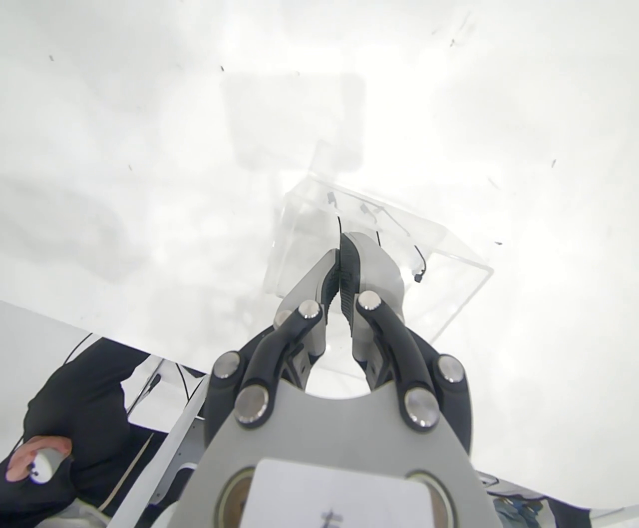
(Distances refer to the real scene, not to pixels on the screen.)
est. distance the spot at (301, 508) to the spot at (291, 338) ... 38 millimetres
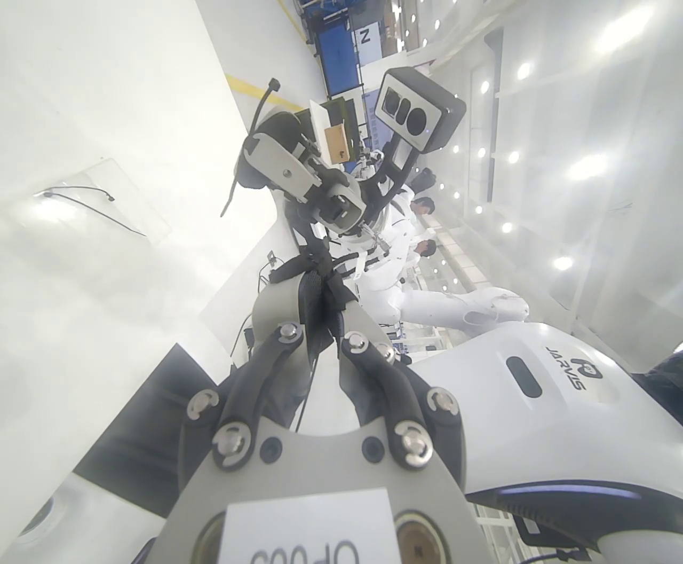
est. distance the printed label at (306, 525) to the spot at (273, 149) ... 171 millimetres
